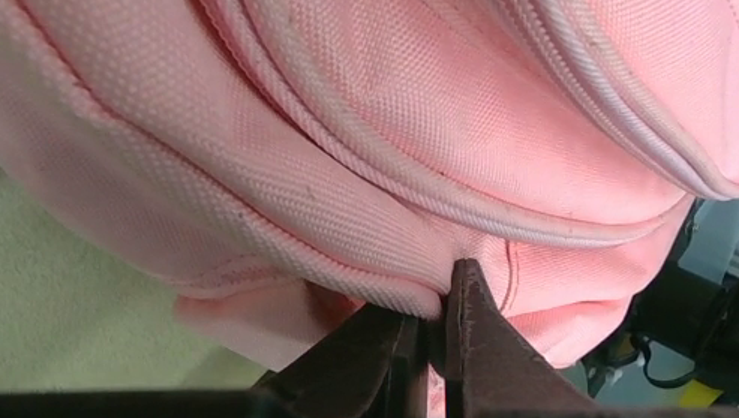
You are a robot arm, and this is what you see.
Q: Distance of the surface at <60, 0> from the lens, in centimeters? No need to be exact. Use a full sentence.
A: In camera coordinates, the surface at <60, 0> has a depth of 8 cm.
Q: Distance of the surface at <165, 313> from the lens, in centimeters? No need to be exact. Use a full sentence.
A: In camera coordinates, the surface at <165, 313> has a depth of 21 cm.
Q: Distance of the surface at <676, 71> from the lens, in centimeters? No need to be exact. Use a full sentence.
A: In camera coordinates, the surface at <676, 71> has a depth of 11 cm.
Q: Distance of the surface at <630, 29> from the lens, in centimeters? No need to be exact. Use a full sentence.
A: In camera coordinates, the surface at <630, 29> has a depth of 10 cm.
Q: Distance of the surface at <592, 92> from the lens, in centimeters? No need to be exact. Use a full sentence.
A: In camera coordinates, the surface at <592, 92> has a depth of 10 cm.
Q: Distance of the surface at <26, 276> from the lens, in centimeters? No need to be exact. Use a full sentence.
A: In camera coordinates, the surface at <26, 276> has a depth of 17 cm.
